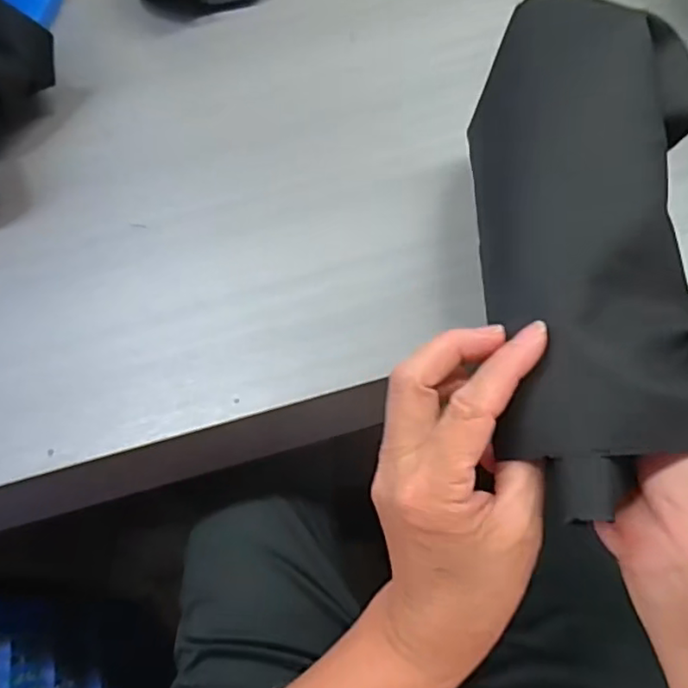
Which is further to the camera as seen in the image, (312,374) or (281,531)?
(281,531)

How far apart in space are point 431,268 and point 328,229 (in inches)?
3.43

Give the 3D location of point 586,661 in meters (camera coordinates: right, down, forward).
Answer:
(0.171, 0.223, 0.458)

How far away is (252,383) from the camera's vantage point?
16.77 inches

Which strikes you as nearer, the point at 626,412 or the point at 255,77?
the point at 626,412

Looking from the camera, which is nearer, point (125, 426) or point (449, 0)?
point (125, 426)

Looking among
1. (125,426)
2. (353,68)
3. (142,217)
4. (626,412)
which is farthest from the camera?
(353,68)

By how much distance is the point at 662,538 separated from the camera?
0.27 m

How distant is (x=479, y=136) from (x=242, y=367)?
0.23 m

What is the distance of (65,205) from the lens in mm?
485

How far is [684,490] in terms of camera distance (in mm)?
263

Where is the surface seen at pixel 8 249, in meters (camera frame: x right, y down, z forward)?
(-0.266, -0.076, 0.469)

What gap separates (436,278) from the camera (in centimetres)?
44.2

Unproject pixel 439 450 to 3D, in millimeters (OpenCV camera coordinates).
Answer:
(39, 42, 254)

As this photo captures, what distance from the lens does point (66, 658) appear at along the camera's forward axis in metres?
0.74

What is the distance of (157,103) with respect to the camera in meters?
0.52

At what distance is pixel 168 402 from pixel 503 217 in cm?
25.5

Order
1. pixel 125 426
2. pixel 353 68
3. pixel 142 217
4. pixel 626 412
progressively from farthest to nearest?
pixel 353 68, pixel 142 217, pixel 125 426, pixel 626 412

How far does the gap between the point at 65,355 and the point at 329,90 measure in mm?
309

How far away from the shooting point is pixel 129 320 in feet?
1.49

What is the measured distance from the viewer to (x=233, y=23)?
0.55 m

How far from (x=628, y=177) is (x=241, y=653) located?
0.41m

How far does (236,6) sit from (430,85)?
0.21m
